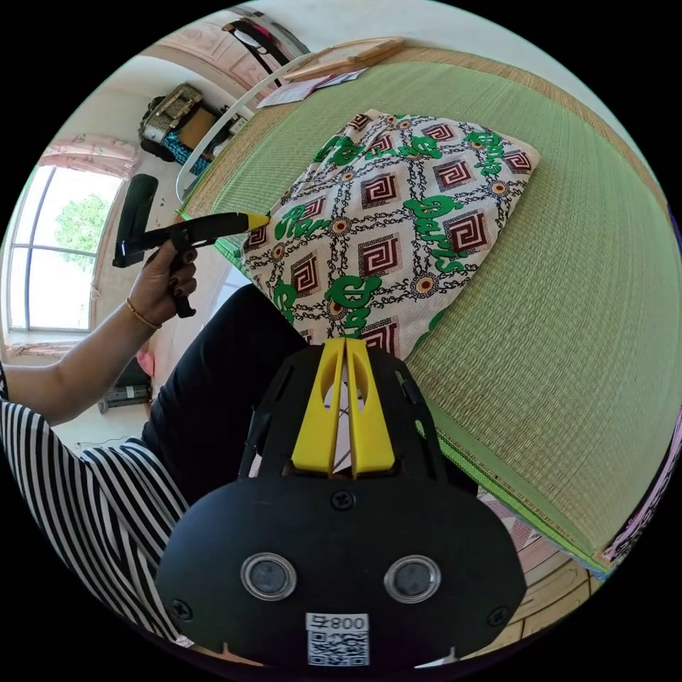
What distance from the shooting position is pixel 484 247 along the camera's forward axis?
0.16 metres

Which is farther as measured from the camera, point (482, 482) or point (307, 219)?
point (307, 219)

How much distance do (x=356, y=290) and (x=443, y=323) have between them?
99 millimetres

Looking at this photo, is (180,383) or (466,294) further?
(180,383)

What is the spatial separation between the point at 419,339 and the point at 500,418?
119 mm

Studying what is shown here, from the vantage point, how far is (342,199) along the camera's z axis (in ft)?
0.72

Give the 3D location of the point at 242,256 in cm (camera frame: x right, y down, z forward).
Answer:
(-16.1, -14.4, 27.7)

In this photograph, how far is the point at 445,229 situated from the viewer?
0.595 ft

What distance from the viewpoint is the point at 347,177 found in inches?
8.84

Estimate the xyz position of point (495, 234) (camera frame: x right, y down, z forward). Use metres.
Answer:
(0.167, -0.122, 0.157)

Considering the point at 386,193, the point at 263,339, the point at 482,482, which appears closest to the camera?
the point at 482,482

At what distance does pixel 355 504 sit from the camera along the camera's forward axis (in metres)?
0.04

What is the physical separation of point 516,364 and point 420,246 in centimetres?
16.0

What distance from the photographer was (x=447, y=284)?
0.18m

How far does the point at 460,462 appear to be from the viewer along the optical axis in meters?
0.17

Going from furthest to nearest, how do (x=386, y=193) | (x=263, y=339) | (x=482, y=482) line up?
(x=263, y=339) → (x=386, y=193) → (x=482, y=482)

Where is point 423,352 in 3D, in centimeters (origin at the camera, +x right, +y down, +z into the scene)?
(8.2, 0.7, 19.3)

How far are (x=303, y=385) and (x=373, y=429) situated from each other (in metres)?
0.04

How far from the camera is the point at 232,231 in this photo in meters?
0.23

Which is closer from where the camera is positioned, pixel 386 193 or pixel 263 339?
pixel 386 193

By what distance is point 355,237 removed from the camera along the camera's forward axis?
21.4cm

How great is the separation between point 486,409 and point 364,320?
15.8 centimetres

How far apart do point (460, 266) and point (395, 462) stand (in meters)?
0.20
